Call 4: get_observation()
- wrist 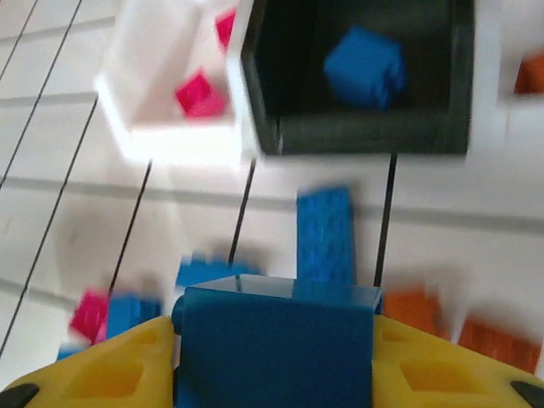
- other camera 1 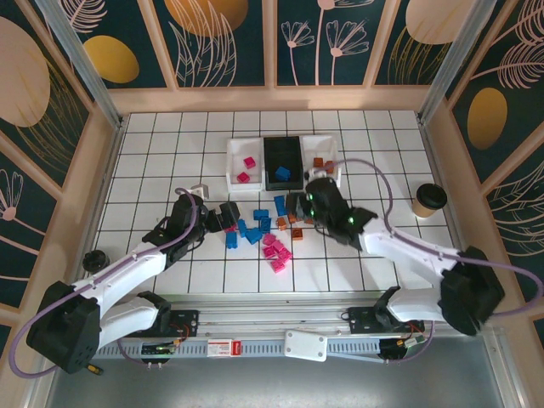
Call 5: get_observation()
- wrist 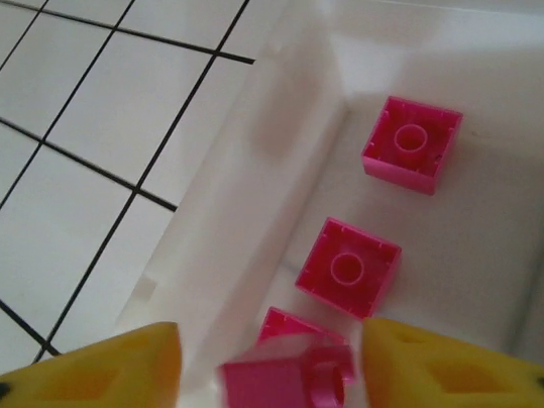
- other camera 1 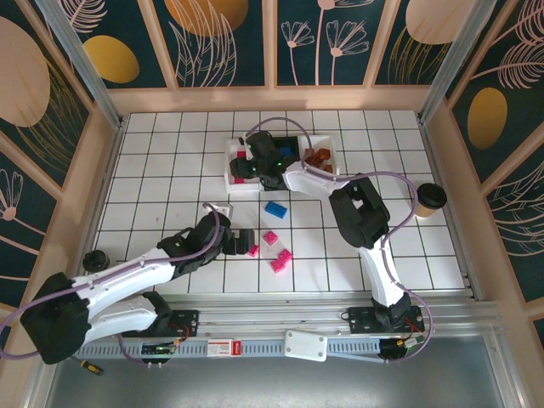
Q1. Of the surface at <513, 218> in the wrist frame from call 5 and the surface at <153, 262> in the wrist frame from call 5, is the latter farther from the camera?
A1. No.

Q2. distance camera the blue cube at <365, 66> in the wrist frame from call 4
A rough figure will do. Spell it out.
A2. Twenty-five centimetres.

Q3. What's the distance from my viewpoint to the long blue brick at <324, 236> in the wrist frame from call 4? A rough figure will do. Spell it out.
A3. Twenty-four centimetres.

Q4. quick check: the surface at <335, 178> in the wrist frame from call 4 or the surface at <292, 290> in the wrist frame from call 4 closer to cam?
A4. The surface at <292, 290> in the wrist frame from call 4.

